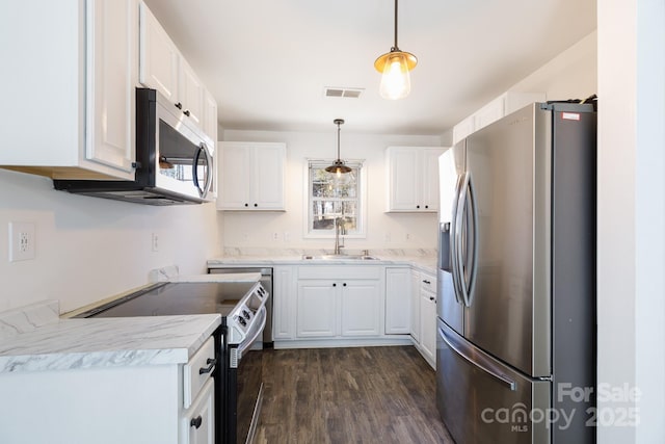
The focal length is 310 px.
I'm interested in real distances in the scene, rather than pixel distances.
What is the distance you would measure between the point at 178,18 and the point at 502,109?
2153 millimetres

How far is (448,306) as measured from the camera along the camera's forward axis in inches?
73.1

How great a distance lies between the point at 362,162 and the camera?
3.96 metres

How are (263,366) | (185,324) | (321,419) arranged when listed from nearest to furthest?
1. (185,324)
2. (321,419)
3. (263,366)

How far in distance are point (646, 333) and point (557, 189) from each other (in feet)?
1.86

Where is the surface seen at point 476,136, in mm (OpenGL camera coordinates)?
(728, 431, -1583)

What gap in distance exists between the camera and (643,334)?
1069 millimetres

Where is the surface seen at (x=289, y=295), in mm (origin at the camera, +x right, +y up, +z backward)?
(-440, -753, -3193)

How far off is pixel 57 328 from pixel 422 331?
265cm

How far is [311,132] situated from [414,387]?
293 centimetres

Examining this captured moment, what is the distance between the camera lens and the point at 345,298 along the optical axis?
3.26 meters

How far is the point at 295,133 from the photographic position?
12.7 feet

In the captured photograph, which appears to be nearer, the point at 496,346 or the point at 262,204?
the point at 496,346

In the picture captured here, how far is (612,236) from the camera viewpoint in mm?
1146

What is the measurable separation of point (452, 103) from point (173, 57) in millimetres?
2400

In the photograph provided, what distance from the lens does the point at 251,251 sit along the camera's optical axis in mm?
3793

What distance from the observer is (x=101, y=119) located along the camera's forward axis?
1.03 meters

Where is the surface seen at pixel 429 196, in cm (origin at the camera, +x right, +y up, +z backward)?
(115, 31, -372)

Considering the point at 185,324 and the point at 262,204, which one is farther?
the point at 262,204

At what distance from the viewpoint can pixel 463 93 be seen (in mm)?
2734

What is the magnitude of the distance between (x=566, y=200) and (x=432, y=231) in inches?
109

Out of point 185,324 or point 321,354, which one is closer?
point 185,324

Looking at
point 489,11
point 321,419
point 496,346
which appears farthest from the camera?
point 321,419
